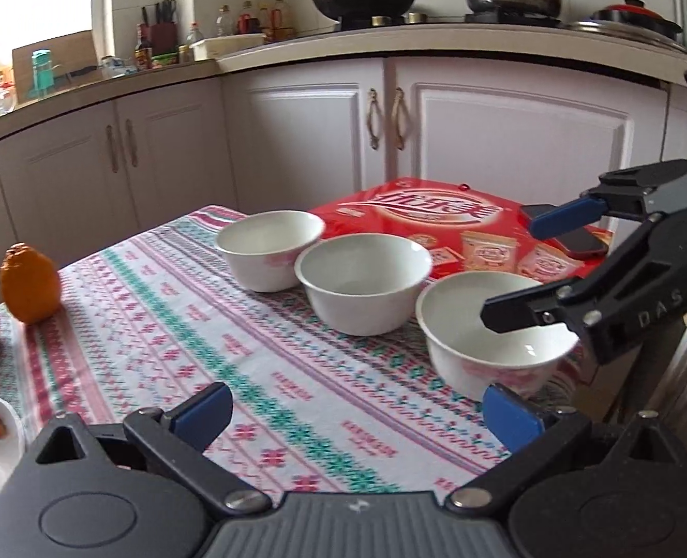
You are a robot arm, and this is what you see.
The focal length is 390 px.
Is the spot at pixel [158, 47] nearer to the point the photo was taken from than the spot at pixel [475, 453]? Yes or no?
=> No
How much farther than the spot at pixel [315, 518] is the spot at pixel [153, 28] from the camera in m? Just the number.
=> 1.107
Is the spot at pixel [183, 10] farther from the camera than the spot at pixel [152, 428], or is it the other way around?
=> spot at pixel [183, 10]
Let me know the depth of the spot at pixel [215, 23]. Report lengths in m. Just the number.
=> 1.188
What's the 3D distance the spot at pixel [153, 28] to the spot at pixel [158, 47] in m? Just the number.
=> 0.094
